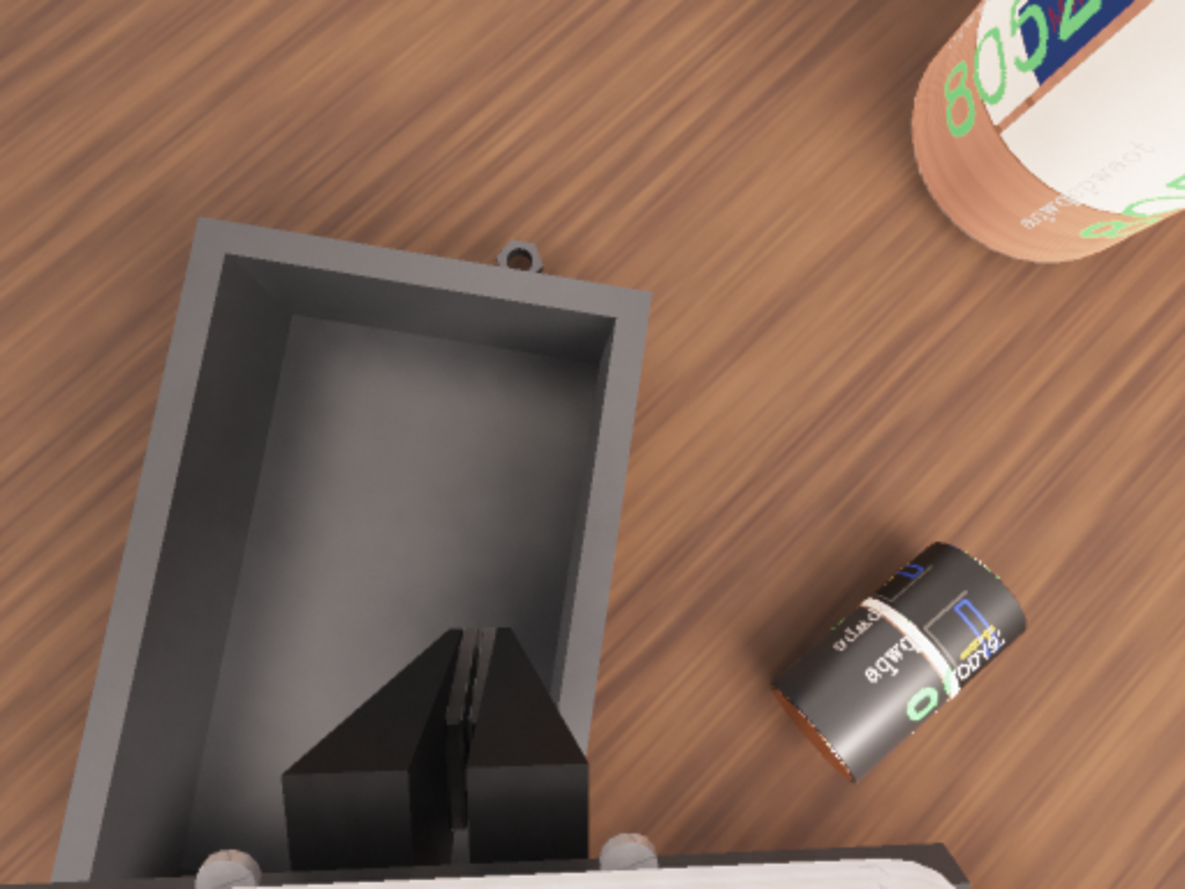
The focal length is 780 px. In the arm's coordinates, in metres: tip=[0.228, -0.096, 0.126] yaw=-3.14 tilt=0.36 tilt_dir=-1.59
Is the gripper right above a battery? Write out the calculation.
Battery: pixel (899, 658)
Where the gripper would land: (498, 631)
Gap right in the picture ≈ 0.082 m
Gap up in the picture ≈ -0.004 m
Picture right, in the arm's axes = (cos(yaw), sin(yaw)) = (cos(-3.14), sin(-3.14)) = (-1.000, -0.002)
Picture up, in the arm's axes = (-sin(yaw), cos(yaw)) = (0.002, -1.000)
Move = gap right · picture right + gap up · picture up = 0.082 · (-1.000, -0.002) + (-0.004) · (0.002, -1.000) = (-0.082, 0.004) m
Target = tip + move = (0.228, -0.096) + (-0.082, 0.004) = (0.146, -0.092) m
Length of the move = √((-0.082)² + 0.004²) = 0.082 m
Lined up (within 0.02 m)? 0.082 ≥ 0.02, so no
